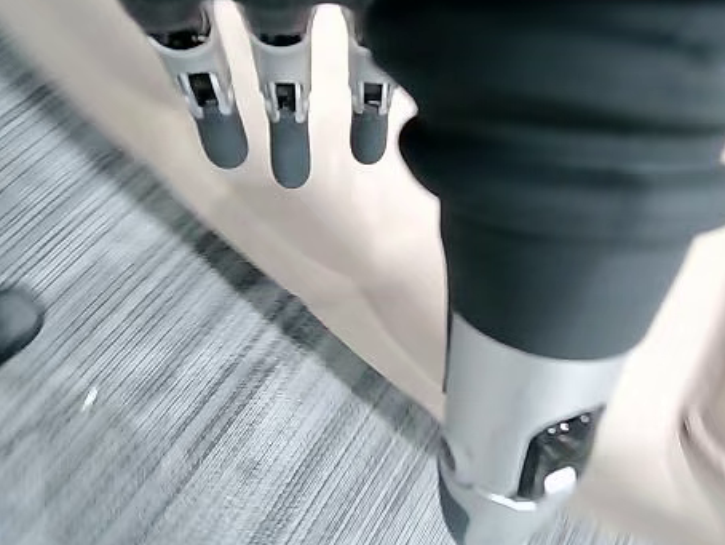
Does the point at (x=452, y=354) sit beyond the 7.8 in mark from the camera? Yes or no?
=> no
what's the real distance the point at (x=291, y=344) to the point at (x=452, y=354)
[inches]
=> roughly 21.5 in
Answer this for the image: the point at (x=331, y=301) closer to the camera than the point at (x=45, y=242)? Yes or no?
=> yes
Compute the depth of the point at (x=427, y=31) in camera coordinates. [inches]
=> roughly 2.0 in
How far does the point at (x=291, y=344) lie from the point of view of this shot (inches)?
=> roughly 24.2 in
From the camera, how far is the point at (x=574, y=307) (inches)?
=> roughly 2.6 in
